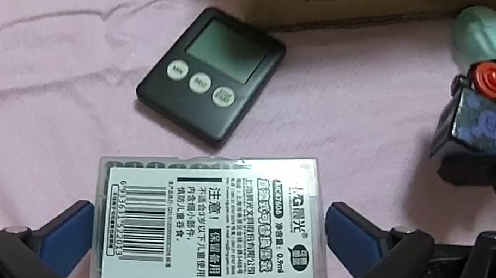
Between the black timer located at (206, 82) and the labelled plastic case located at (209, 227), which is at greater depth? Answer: black timer
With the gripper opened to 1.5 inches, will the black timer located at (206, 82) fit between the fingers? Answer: no
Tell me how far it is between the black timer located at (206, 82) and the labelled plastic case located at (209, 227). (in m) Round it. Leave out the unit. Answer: 0.08
